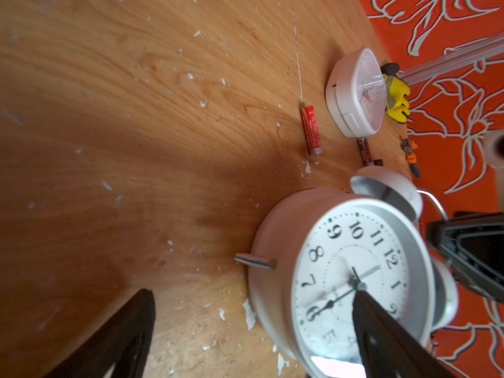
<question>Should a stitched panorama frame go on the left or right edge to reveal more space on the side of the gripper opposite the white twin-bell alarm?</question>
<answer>left</answer>
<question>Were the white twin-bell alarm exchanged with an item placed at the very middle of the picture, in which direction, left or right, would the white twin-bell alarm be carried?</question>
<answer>left</answer>
